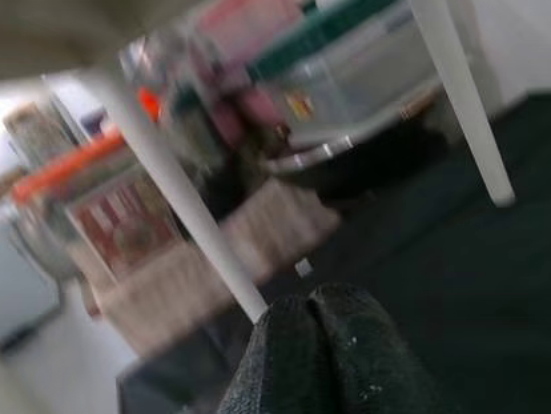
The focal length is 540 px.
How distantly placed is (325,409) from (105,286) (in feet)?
3.868

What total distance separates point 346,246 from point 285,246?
1.413ft

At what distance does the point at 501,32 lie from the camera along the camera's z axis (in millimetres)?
885

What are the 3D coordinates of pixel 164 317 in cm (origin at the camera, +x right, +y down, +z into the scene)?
(-24.3, 24.8, 120.9)

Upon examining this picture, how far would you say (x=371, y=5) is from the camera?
0.948 m

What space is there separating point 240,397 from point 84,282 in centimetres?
117.5

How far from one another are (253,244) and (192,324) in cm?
22.8

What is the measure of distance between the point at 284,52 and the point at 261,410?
3.083 ft

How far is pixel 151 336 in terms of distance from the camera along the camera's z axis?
120.4 cm

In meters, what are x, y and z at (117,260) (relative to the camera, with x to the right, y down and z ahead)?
(-0.335, 0.116, 1.176)

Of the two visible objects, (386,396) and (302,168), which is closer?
(386,396)

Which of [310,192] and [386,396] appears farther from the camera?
[310,192]

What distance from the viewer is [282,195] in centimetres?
104.7

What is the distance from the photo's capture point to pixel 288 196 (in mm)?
1038

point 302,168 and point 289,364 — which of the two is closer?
point 289,364

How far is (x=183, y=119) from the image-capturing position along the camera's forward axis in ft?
3.947

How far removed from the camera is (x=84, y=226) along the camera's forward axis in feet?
3.782

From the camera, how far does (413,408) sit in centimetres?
6.3

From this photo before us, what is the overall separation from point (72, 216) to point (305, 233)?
514 millimetres

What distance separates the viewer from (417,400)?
2.51 inches

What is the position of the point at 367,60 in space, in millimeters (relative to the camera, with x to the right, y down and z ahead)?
(153, -236, 911)
